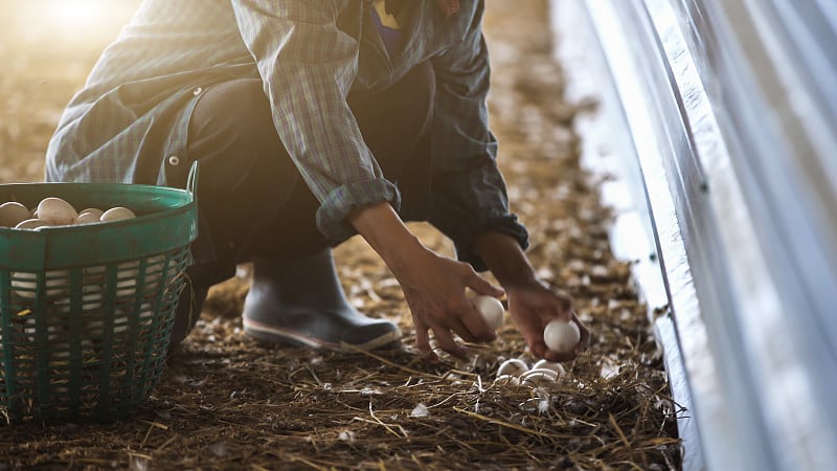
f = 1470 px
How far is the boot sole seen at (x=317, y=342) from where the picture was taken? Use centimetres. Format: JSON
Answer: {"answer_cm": 244.3}
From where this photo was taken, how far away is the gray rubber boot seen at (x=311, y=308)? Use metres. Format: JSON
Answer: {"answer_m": 2.479}
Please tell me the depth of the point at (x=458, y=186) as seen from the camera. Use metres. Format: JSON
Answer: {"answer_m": 2.340}
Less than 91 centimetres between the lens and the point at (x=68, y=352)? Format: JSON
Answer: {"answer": false}
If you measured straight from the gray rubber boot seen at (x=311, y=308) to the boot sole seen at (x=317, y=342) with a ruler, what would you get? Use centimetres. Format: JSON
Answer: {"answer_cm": 6.7}
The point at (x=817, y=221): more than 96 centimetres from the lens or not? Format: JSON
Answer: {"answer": true}
